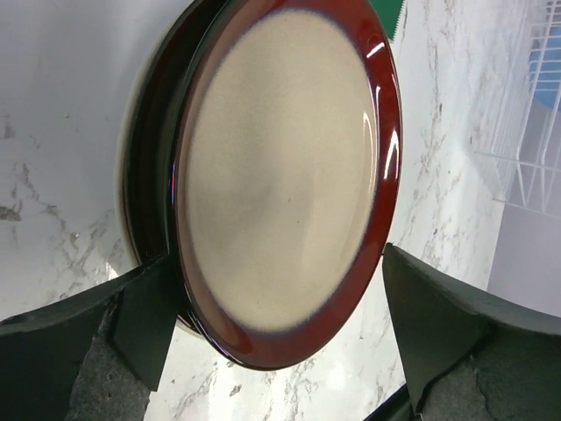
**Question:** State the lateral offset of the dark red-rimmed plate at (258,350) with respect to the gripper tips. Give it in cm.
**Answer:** Measured sideways from the fingers, the position of the dark red-rimmed plate is 1.2 cm left.

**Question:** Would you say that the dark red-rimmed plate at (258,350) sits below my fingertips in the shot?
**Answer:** Yes.

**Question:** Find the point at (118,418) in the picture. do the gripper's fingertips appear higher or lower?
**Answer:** In the picture, the gripper's fingertips appear higher than the point at (118,418).

